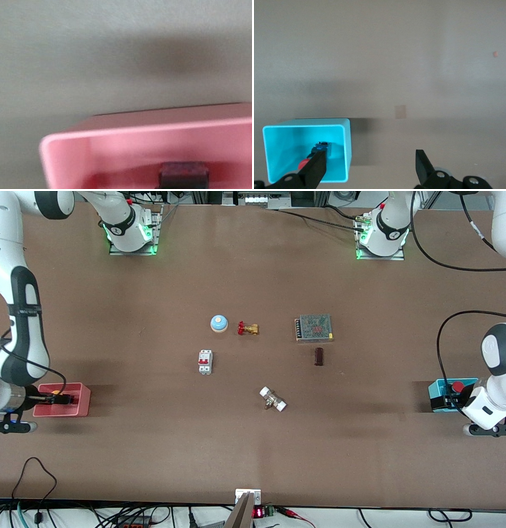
How far is point (225, 134) away from point (188, 24)?
1) 30 cm 2) 5 cm 3) 16 cm 4) 9 cm
4
How far off is point (84, 17) from point (241, 20)?
1) 16 cm 2) 8 cm 3) 23 cm 4) 11 cm
4
what's the real distance point (163, 46) to point (237, 86)
1) 6 cm 2) 4 cm 3) 2 cm
1
